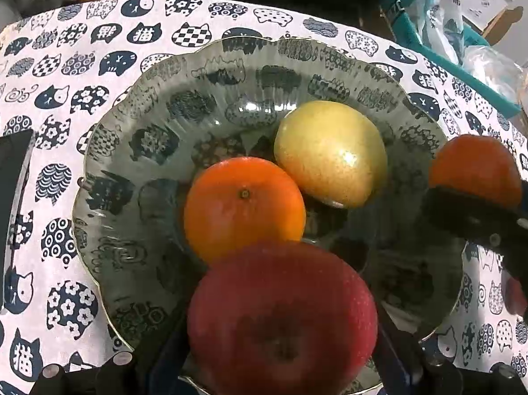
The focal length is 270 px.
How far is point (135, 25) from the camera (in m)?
0.20
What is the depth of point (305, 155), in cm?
14.4
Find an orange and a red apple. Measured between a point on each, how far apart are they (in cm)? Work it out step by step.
Orange: at (243, 201), depth ≈ 12.8 cm
Red apple: at (283, 321), depth ≈ 7.5 cm
Offset across the image ≈ 4.4 cm
Depth offset = 12.8 − 7.5 = 5.3 cm
Total distance = √(offset across the image² + depth offset²) = √(4.4² + 5.3²) = 6.9 cm
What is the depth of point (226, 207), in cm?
12.7
